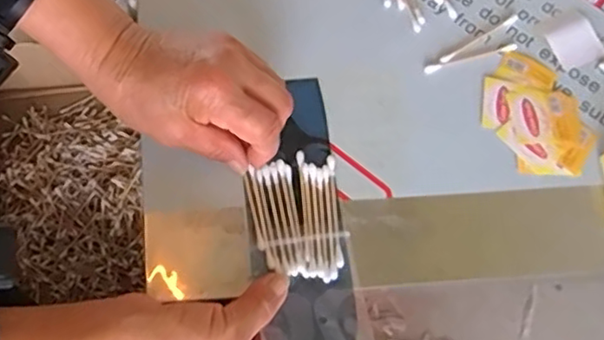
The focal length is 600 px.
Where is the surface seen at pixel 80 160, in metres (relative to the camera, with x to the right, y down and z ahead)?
(-0.302, -0.013, 0.791)

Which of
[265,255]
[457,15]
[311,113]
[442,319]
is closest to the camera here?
[265,255]

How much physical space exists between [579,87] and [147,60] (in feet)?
1.010

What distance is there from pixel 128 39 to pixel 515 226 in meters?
0.269

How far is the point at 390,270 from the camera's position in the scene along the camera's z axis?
38.2 cm

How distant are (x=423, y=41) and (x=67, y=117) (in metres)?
0.562

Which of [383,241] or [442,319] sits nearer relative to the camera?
[383,241]

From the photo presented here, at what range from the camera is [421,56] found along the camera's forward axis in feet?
1.461

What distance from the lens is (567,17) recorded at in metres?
0.475

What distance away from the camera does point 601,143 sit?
43.8cm

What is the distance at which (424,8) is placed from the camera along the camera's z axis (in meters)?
0.461

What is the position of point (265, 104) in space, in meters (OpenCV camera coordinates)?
(-0.022, -0.038, 0.351)

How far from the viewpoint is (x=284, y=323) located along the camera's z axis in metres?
0.361

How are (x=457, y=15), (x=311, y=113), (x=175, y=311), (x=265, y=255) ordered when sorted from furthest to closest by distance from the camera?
(x=457, y=15) > (x=311, y=113) > (x=265, y=255) > (x=175, y=311)

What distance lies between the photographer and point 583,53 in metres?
0.464

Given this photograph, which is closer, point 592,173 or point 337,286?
point 337,286

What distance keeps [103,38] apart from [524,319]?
0.721 meters

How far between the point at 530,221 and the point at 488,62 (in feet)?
0.391

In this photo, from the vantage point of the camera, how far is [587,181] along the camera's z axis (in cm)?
42.8

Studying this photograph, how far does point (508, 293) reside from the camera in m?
0.865

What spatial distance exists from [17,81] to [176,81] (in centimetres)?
58.0

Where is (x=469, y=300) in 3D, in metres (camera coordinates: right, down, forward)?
(0.222, 0.176, 0.849)

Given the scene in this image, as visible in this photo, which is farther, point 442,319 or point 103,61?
point 442,319
